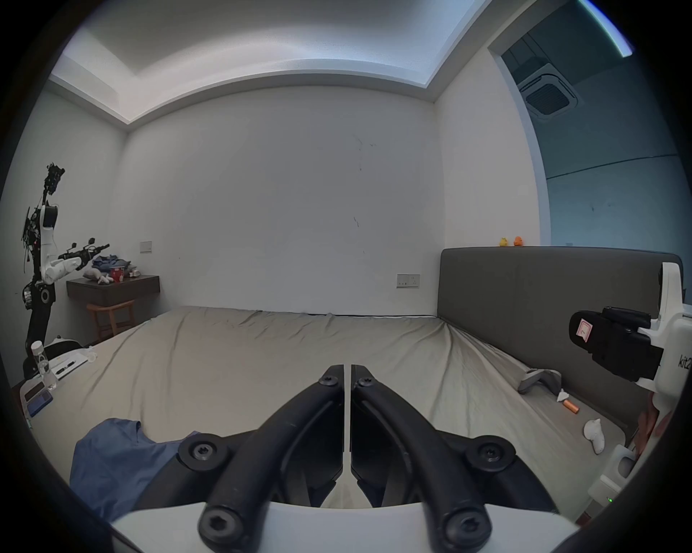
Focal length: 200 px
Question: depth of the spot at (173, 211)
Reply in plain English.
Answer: Seen from the camera, the spot at (173, 211) lies at a depth of 1.20 meters.

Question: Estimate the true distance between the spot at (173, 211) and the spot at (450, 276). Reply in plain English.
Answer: The segment joining the spot at (173, 211) and the spot at (450, 276) has a length of 2.13 meters.

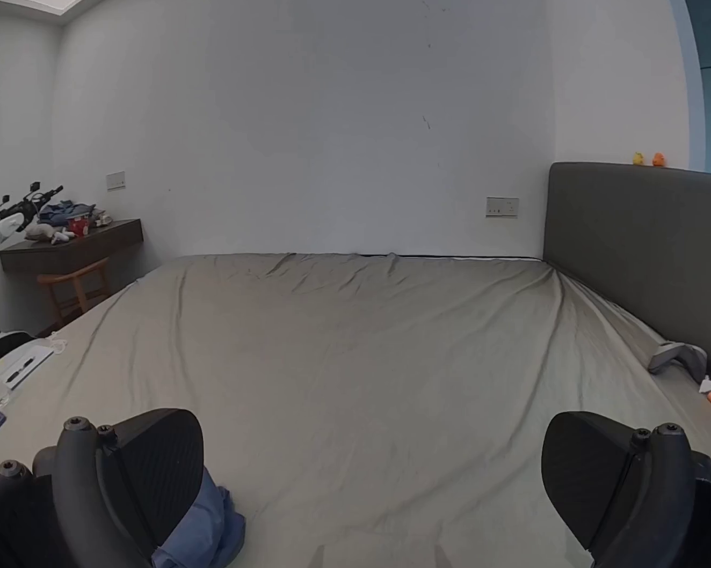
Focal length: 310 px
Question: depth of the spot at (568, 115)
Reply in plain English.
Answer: Seen from the camera, the spot at (568, 115) lies at a depth of 1.04 meters.

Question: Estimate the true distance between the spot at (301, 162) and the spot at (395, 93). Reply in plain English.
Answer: The segment joining the spot at (301, 162) and the spot at (395, 93) has a length of 0.55 meters.

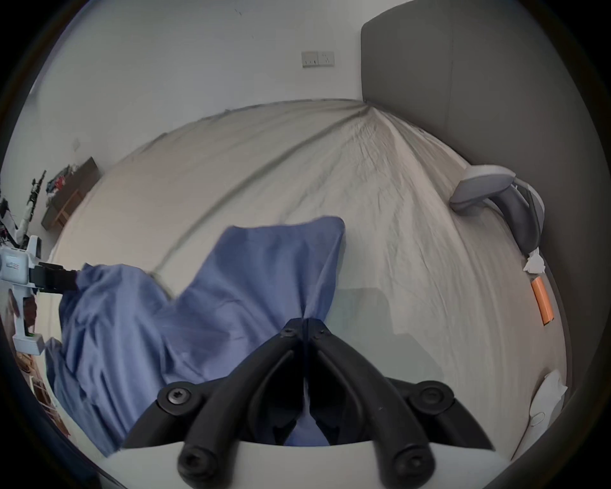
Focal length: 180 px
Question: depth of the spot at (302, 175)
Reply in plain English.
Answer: Seen from the camera, the spot at (302, 175) lies at a depth of 0.27 meters.

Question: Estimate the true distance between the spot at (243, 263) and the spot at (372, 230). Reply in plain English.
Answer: The segment joining the spot at (243, 263) and the spot at (372, 230) has a length of 0.14 meters.

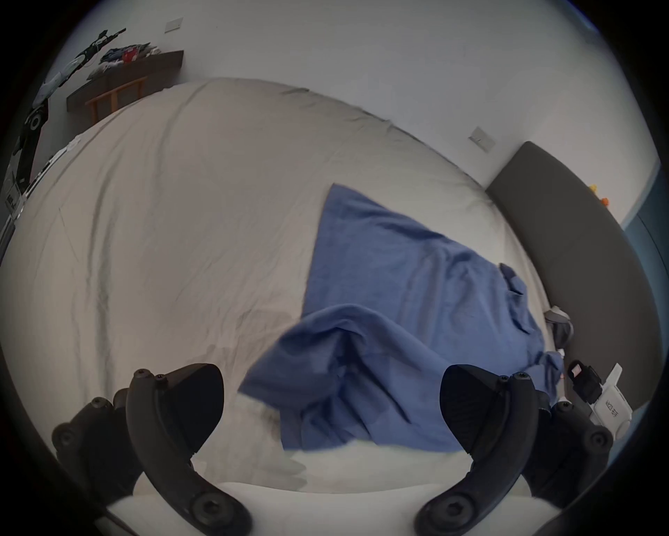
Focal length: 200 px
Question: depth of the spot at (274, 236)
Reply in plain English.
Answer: Seen from the camera, the spot at (274, 236) lies at a depth of 0.21 meters.

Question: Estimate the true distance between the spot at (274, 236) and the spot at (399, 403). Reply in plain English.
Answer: The segment joining the spot at (274, 236) and the spot at (399, 403) has a length of 0.21 meters.

